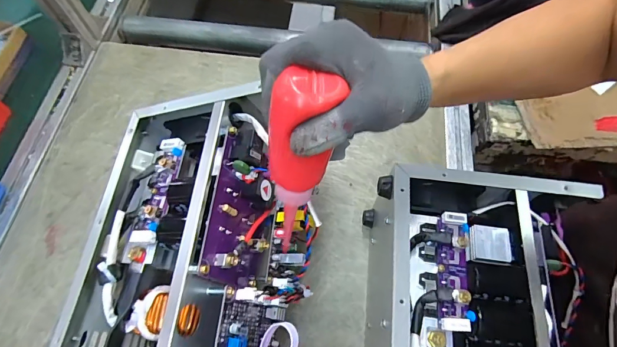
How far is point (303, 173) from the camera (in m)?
0.236
